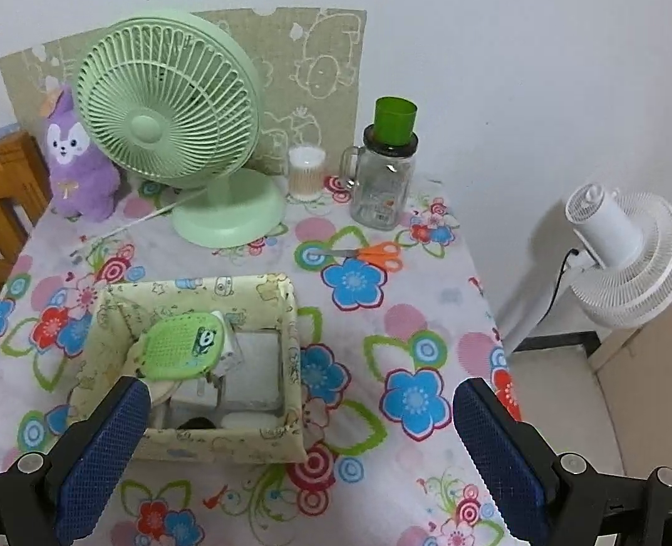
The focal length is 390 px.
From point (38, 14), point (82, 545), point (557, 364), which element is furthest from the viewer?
point (557, 364)

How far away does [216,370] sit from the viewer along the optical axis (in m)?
0.350

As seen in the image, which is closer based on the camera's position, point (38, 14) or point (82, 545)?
point (82, 545)

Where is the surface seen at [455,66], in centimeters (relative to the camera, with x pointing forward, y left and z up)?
(51.5, -19.1, 31.7)

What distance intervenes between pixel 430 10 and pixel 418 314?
424mm

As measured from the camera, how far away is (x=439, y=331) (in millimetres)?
453

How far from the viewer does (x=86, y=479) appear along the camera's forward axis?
0.204 feet

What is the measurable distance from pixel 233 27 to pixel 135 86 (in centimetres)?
23.1

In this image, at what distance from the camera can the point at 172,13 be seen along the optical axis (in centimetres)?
26.2

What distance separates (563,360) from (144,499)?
1.450 m

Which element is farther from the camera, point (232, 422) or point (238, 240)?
point (238, 240)

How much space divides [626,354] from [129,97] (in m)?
1.512

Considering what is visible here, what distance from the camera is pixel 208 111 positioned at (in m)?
0.322

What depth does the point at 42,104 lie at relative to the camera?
46.0 cm

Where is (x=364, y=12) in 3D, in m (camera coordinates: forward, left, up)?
(0.446, -0.048, 0.360)

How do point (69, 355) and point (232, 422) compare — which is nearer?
point (232, 422)

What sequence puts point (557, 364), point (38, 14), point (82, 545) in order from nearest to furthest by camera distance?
point (82, 545)
point (38, 14)
point (557, 364)

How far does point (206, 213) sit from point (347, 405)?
330mm

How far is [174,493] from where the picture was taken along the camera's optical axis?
0.304 meters

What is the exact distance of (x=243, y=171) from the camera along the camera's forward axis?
595mm

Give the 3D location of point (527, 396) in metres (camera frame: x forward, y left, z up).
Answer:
(1.187, -0.677, -0.425)

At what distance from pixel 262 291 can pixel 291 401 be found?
119mm

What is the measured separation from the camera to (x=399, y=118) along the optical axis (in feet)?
1.412
